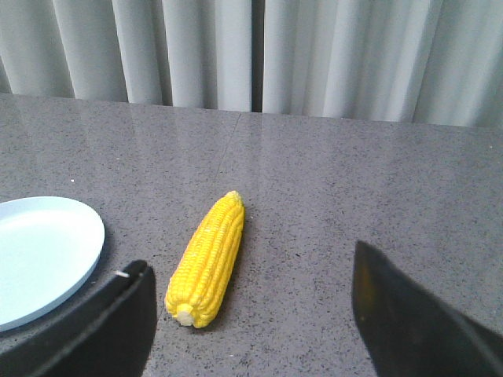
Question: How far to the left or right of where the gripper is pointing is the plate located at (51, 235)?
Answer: Left: 22.9 cm.

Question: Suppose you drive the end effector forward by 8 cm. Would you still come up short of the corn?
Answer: Yep.

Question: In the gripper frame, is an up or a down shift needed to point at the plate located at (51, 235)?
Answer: Down.

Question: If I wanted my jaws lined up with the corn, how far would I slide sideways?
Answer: Left: 4.8 cm.

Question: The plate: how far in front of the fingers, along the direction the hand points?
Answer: 29.2 cm.

